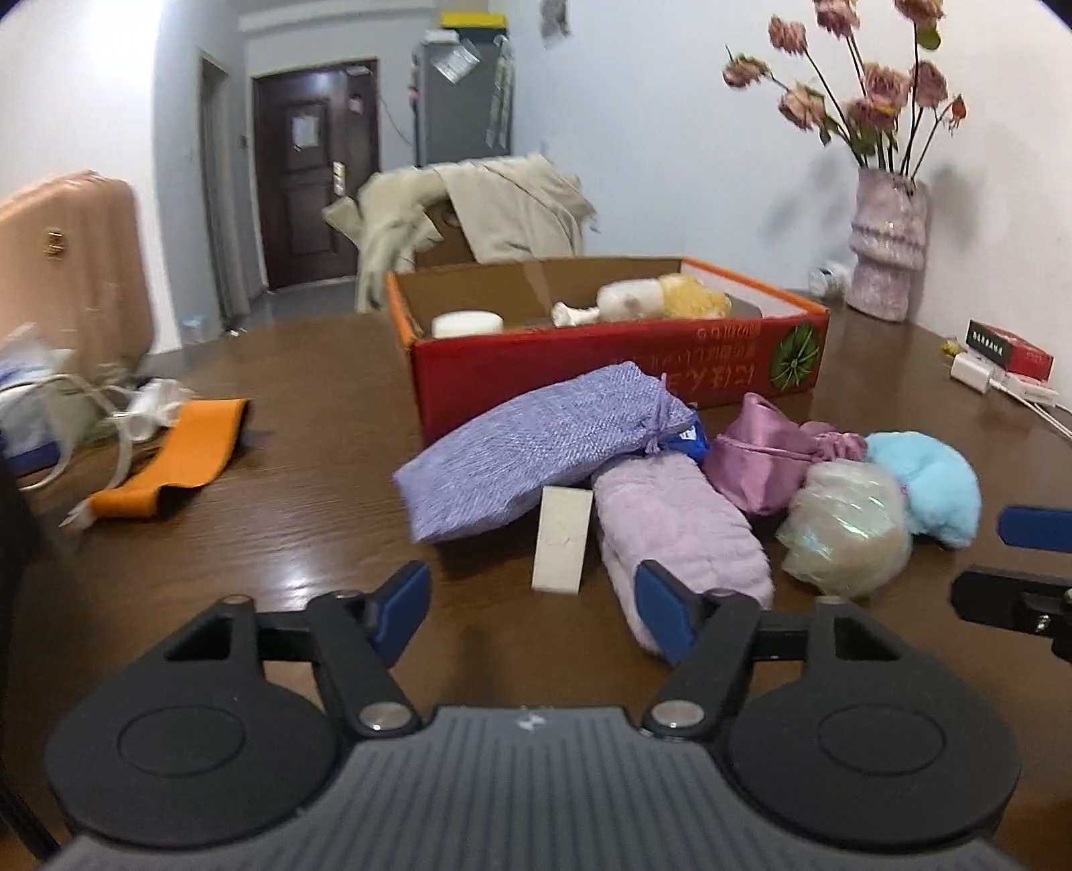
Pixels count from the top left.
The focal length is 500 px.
1. If the image were flipped horizontally, which would be further left, the purple knit pouch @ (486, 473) or the lilac fuzzy roll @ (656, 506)?
The lilac fuzzy roll.
2. If the lilac fuzzy roll is struck on the side facing away from the purple knit pouch, which way does it get knocked from the camera's view, left or right?
Left.
